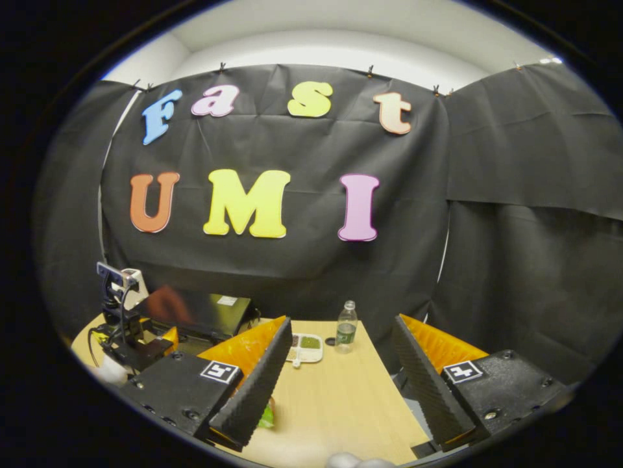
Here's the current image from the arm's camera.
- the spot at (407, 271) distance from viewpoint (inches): 31.5
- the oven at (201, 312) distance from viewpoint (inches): 19.2
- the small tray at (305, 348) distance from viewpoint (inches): 24.1
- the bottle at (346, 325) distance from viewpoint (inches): 22.8
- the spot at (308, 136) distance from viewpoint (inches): 29.5
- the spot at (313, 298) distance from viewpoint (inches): 31.3
